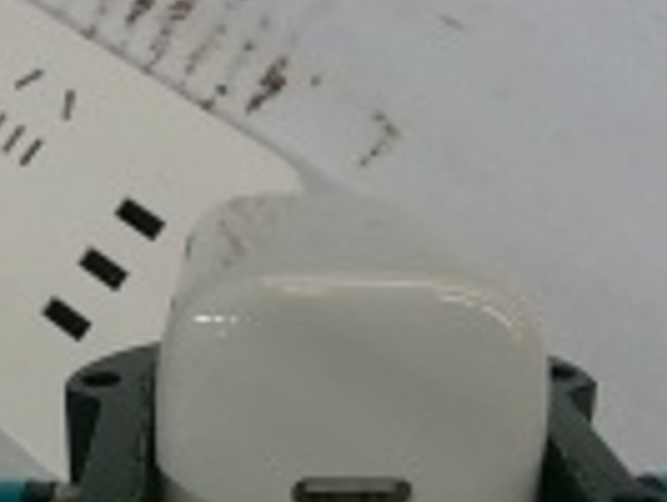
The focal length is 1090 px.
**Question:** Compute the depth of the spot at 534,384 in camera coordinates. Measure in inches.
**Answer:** about 3.3 inches

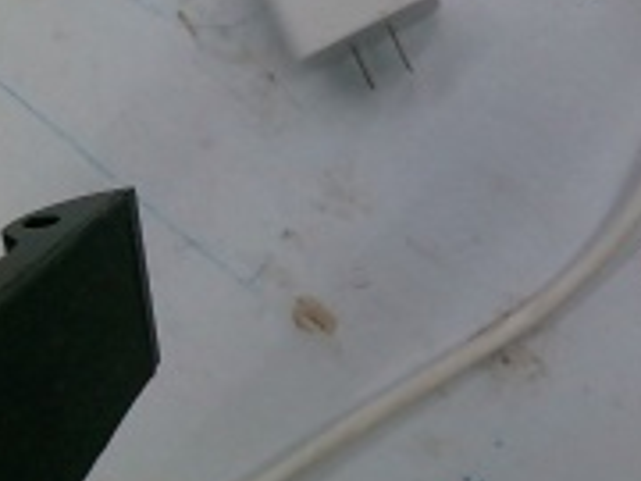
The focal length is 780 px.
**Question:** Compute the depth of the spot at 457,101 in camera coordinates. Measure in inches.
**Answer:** about 9.6 inches

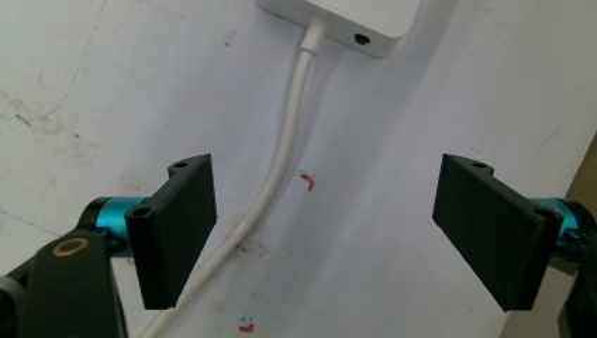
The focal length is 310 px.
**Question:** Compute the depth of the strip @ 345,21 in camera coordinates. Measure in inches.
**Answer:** about 6.0 inches

